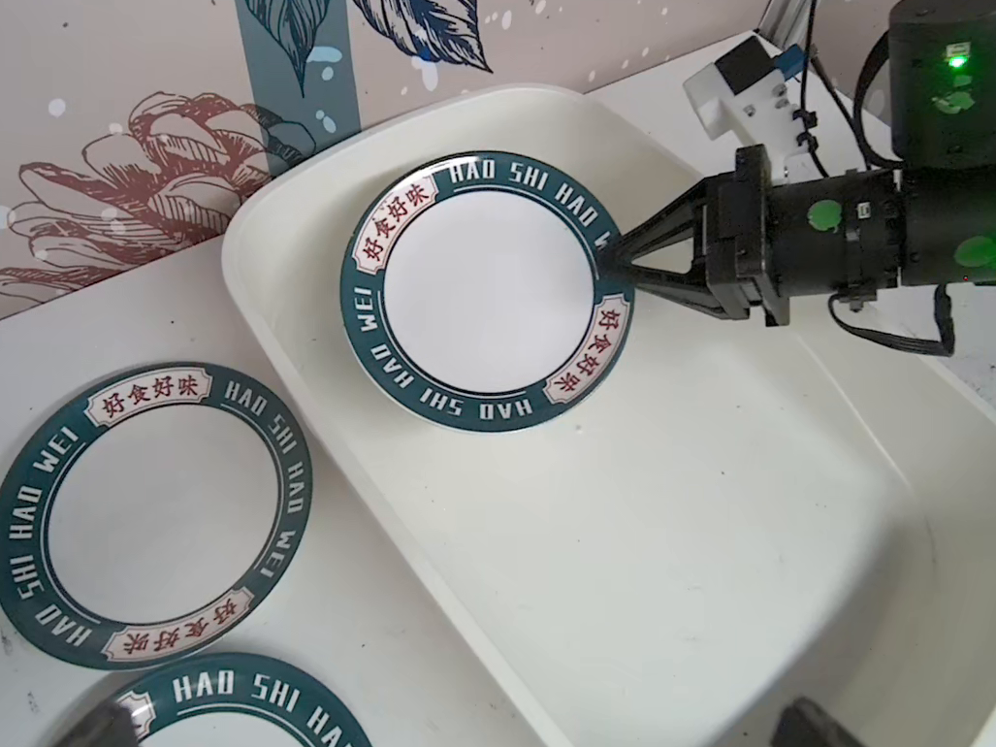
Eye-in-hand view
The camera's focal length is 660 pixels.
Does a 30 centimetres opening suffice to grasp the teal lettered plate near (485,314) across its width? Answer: Yes.
